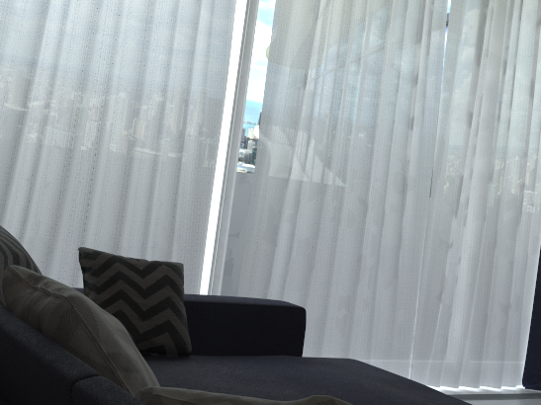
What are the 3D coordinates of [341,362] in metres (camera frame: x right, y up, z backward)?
(0.29, -0.65, -3.64)

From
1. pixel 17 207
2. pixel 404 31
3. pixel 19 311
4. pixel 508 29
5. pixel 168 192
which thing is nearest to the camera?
pixel 19 311

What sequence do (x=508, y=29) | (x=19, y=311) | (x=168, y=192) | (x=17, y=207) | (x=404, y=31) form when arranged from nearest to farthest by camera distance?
(x=19, y=311)
(x=17, y=207)
(x=168, y=192)
(x=404, y=31)
(x=508, y=29)

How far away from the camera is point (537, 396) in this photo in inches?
199

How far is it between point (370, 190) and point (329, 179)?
0.76 ft

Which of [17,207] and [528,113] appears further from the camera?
[528,113]

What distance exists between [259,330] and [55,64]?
4.63 feet

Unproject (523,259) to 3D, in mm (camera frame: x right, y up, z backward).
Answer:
(1500, -335, -5179)

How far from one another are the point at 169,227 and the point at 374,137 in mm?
1191

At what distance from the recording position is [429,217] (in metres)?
4.78

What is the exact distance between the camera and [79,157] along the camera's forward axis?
3.84 m

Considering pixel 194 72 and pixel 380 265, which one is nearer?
pixel 194 72

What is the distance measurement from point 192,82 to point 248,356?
133cm

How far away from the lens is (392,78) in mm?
4603

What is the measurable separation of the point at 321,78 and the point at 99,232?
4.48 feet

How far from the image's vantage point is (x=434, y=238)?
15.9ft

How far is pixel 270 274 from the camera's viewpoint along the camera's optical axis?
13.9 feet

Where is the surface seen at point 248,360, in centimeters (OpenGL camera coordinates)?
(-8, -58, -333)

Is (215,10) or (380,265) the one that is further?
(380,265)

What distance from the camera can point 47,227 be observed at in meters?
3.77

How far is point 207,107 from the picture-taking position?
4117mm

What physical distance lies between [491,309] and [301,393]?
253cm

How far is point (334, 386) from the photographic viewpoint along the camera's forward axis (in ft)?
9.94
